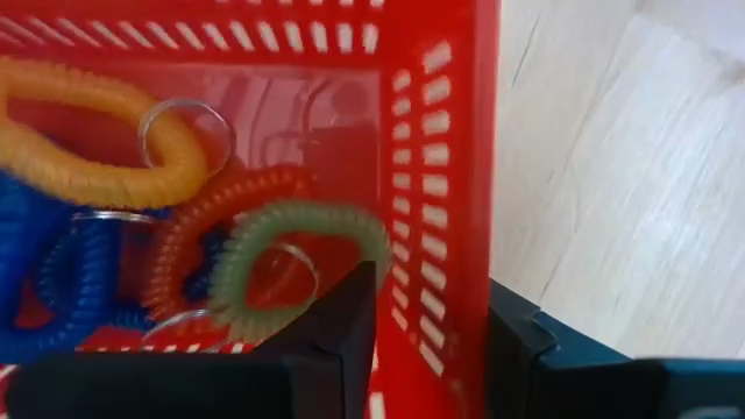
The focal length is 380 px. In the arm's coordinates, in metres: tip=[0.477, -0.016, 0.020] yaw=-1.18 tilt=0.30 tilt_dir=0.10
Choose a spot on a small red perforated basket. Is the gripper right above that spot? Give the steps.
Small red perforated basket: pixel (437, 175)
Going straight down, the gripper lands at: (410, 278)
Offset right in the image ≈ 0.003 m
Offset up in the image ≈ 0.029 m
Image right, in the arm's axes = (cos(yaw), sin(yaw)) = (cos(-1.18), sin(-1.18)) = (0.381, -0.925)
Image up, in the arm's axes = (-sin(yaw), cos(yaw)) = (0.925, 0.381)
Move = offset right * image right + offset up * image up = 0.003 * (0.381, -0.925) + 0.029 * (0.925, 0.381) = (0.028, 0.008) m
Goal = tip + move = (0.477, -0.016) + (0.028, 0.008) = (0.505, -0.008) m
Distance to move = sqrt(0.028^2 + 0.008^2) = 0.029 m
Lined up (within 0.02 m)? 0.029 >= 0.02, so no
